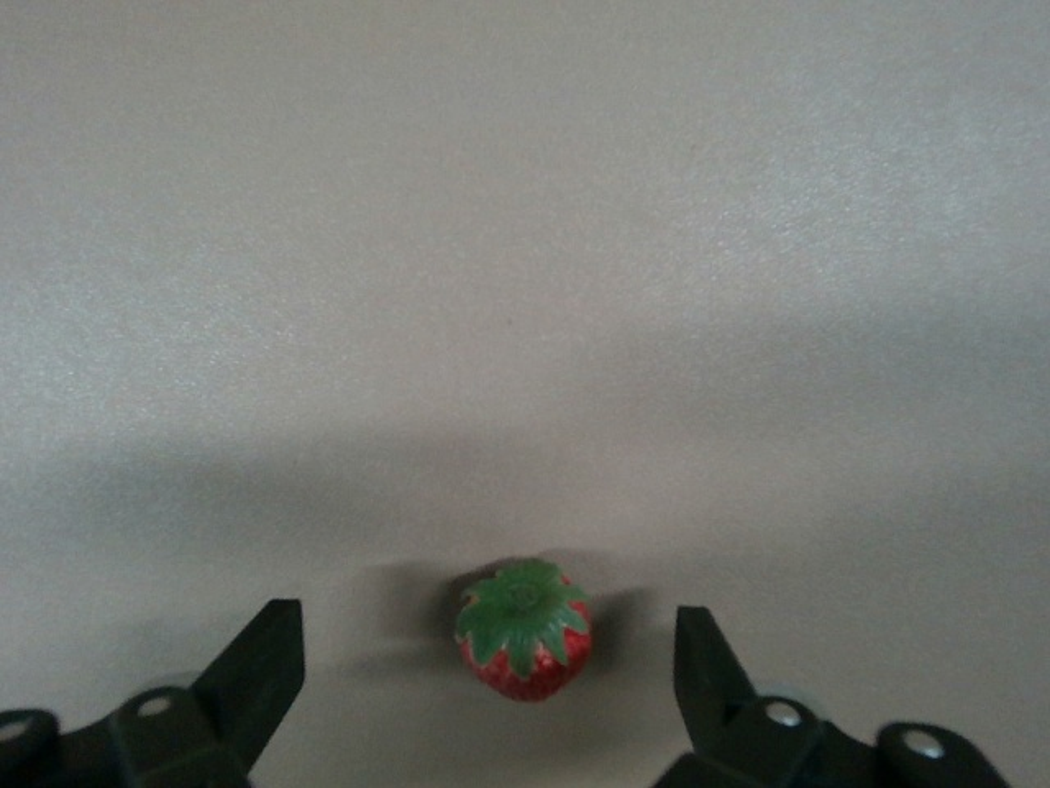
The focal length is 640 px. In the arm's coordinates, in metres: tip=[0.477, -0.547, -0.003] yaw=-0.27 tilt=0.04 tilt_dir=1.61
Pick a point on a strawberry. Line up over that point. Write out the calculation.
Strawberry: pixel (522, 624)
Going straight down, the gripper lands at: (490, 641)
Error right in the picture ~ 0.009 m
Error up in the picture ~ 0.013 m
Picture right, in the arm's axes = (cos(yaw), sin(yaw)) = (cos(-0.27), sin(-0.27)) = (0.964, -0.267)
Picture up, in the arm's axes = (-sin(yaw), cos(yaw)) = (0.267, 0.964)
Move = error right * picture right + error up * picture up = 0.009 * (0.964, -0.267) + 0.013 * (0.267, 0.964) = (0.012, 0.010) m
Goal = tip + move = (0.477, -0.547) + (0.012, 0.010) = (0.489, -0.537) m
Distance to move = sqrt(0.012**2 + 0.010**2) = 0.016 m
Lined up before moving (within 0.02 m)? 0.016 < 0.02, so yes
